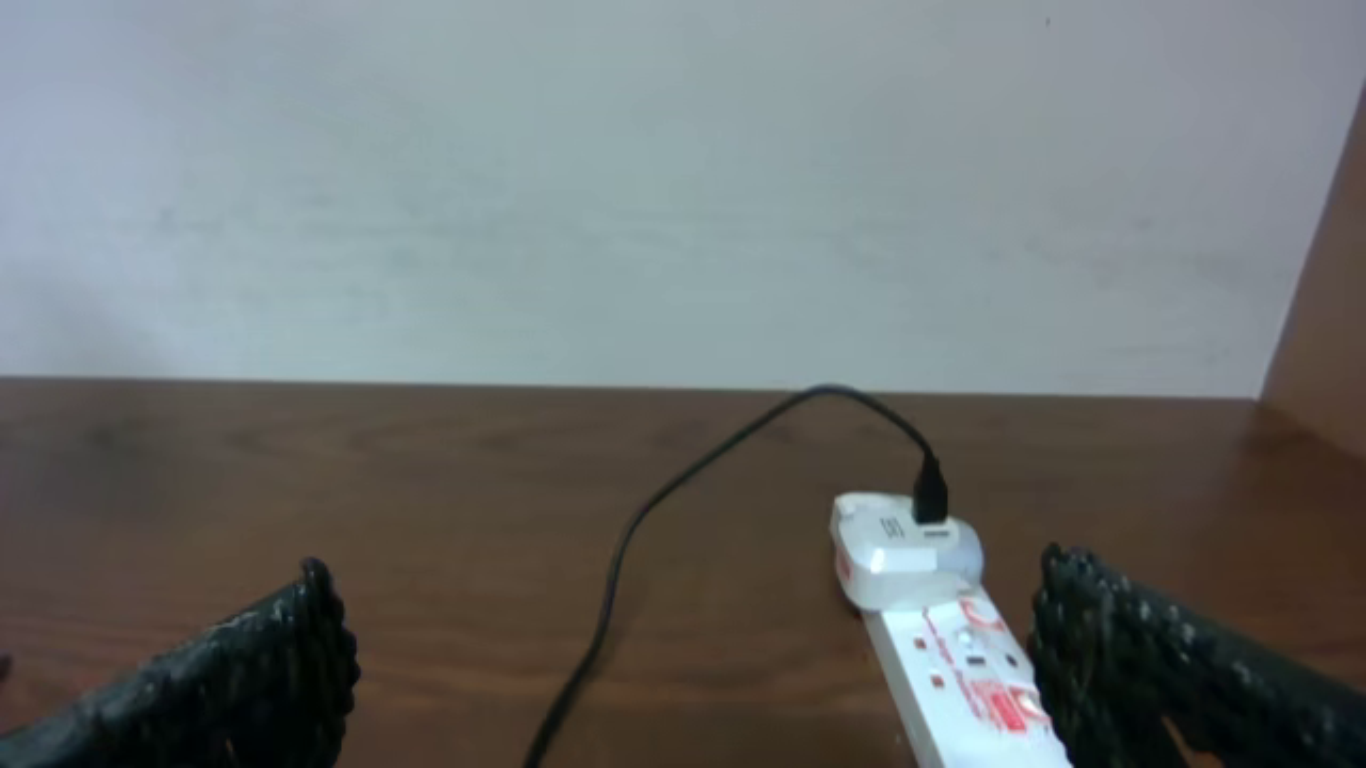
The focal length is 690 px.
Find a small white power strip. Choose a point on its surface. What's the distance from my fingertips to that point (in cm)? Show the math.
Where the fingertips would meet: at (675, 635), depth: about 9.5 cm
Small white power strip: at (908, 564), depth: about 33.0 cm
Ahead = object depth - fingertip depth = 33.0 - 9.5 = 23.5 cm
Right of the fingertips: about 11.1 cm
Down from the fingertips: about 5.3 cm
Straight-line distance = sqrt(ahead^2 + right^2 + down^2) = sqrt(23.5^2 + 11.1^2 + 5.3^2) = 26.5 cm
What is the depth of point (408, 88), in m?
0.534
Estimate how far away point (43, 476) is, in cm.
49.6
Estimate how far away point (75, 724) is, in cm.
6.3
